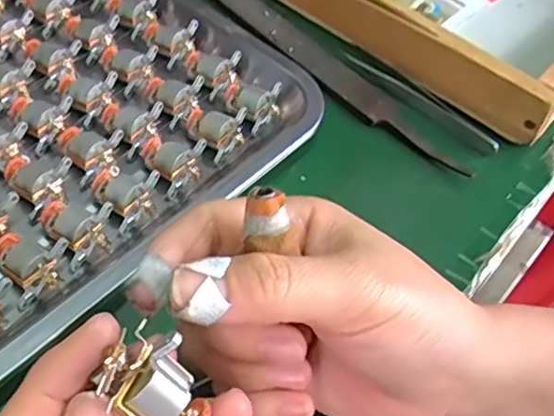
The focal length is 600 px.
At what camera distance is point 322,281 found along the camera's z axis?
17.1 cm

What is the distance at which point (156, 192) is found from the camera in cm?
31.3

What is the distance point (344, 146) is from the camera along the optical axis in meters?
0.352

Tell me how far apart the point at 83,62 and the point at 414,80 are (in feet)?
0.691

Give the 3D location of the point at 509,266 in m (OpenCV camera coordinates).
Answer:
(0.141, 0.036, 0.377)

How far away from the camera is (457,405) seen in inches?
8.04

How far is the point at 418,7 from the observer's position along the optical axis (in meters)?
0.457

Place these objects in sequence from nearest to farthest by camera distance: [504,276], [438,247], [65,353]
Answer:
[65,353] < [438,247] < [504,276]

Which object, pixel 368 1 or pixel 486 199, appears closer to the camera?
pixel 486 199

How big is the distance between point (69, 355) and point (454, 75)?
302 mm

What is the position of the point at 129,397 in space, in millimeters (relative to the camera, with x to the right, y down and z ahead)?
(-38, 49, 151)

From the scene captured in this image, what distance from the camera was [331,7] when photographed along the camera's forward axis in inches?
16.05

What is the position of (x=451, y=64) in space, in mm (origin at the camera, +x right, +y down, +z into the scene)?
(106, -88, 375)

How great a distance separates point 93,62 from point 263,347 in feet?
0.799

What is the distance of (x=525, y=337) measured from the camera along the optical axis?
0.734 ft

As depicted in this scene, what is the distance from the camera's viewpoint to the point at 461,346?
19.1 centimetres

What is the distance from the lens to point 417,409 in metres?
0.200

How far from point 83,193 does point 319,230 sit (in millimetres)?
156

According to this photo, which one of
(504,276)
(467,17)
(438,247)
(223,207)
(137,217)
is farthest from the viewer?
(467,17)

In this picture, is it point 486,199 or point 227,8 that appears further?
point 227,8

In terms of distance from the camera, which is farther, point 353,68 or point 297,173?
point 353,68

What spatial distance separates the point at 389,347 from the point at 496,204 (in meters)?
0.192
